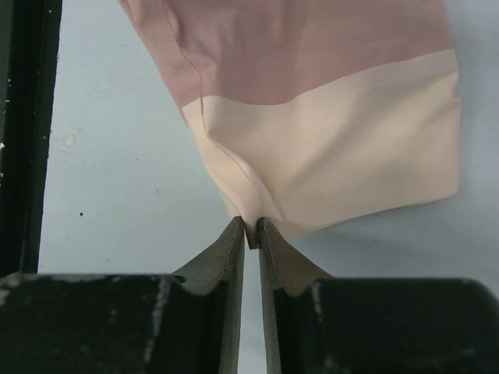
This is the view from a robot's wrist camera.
Relative to the gripper, how far over to the left or right is the soft pale pink-beige cloth underwear at [320, 105], in mm? Return JSON. Positive means left.
=> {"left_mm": -36}
How far forward, along the gripper's axis, is the soft pale pink-beige cloth underwear at [320, 105] from the tips of the jaws, in mm? Return JSON.
=> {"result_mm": 50}
